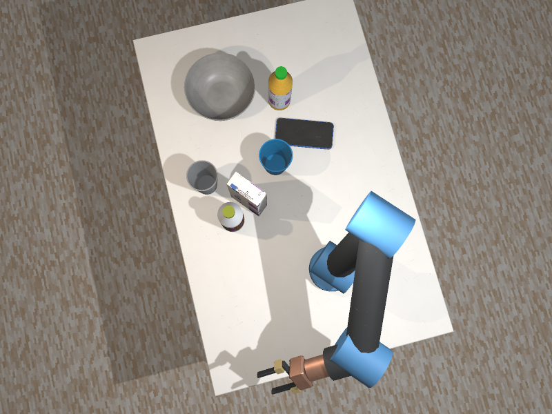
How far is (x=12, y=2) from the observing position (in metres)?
2.396

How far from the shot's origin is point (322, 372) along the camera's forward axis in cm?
112.2

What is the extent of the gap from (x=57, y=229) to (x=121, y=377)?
2.194 ft

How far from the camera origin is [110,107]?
7.630 feet

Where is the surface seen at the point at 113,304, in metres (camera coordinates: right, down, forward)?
(-0.670, 0.403, 2.192)

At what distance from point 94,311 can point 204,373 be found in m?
0.521

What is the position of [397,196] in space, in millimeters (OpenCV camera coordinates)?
(334, -28, 1465)

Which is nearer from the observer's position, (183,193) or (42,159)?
(183,193)

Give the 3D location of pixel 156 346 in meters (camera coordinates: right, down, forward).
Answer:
(-0.486, 0.570, 2.168)

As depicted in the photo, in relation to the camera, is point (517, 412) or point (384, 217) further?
point (517, 412)

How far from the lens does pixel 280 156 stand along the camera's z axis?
147.4 cm

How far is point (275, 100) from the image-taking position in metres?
1.426

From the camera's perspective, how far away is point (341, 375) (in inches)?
43.43

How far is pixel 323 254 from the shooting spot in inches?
50.14

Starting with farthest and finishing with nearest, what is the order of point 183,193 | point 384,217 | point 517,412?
point 517,412 → point 183,193 → point 384,217

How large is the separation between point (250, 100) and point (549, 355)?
5.479ft

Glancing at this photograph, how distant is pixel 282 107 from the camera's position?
1.482 meters

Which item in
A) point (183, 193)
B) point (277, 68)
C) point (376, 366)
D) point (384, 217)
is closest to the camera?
point (384, 217)

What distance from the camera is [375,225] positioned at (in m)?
0.977

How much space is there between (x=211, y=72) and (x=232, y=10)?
1.048m

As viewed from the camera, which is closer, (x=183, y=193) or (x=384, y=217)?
(x=384, y=217)

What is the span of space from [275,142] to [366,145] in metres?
0.270

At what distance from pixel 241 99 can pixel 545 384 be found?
5.633 feet
